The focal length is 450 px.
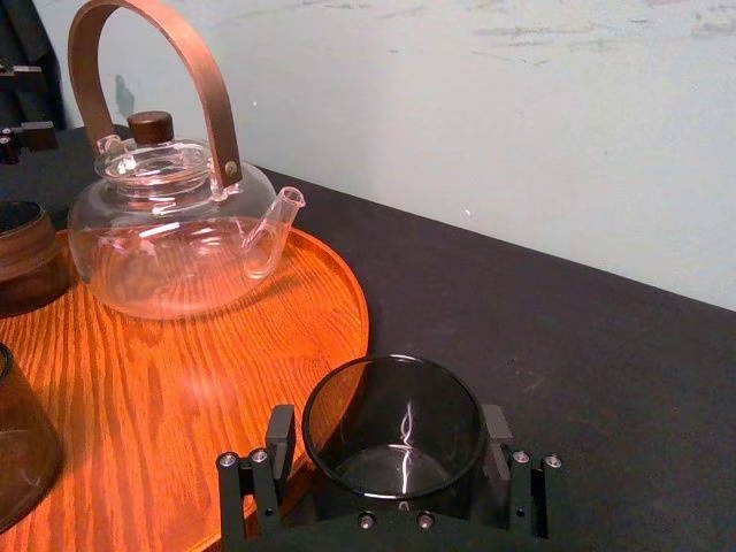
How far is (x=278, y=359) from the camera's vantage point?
270mm

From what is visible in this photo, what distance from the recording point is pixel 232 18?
50.5 cm

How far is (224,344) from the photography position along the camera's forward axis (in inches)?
11.17

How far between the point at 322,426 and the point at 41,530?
4.91 inches

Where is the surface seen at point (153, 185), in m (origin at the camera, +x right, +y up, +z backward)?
(-0.133, 0.059, -0.275)

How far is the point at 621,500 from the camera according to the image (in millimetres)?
195

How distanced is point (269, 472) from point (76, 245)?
22.8 cm

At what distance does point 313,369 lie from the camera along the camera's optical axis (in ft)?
0.862

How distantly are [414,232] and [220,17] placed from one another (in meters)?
0.352

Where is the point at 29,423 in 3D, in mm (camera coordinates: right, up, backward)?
(-146, -61, -193)

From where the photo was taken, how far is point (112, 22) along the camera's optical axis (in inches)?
26.07

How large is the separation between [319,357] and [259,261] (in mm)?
76

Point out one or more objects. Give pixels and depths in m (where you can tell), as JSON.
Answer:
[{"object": "glass", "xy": [395, 443]}, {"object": "tray", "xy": [173, 381], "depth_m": 0.257}]

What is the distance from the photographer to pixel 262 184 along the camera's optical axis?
0.319m

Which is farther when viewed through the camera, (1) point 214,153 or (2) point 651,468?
(1) point 214,153

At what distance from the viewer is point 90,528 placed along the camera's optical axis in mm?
186

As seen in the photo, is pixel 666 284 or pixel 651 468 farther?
pixel 666 284

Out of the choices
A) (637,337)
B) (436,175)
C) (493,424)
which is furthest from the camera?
(436,175)
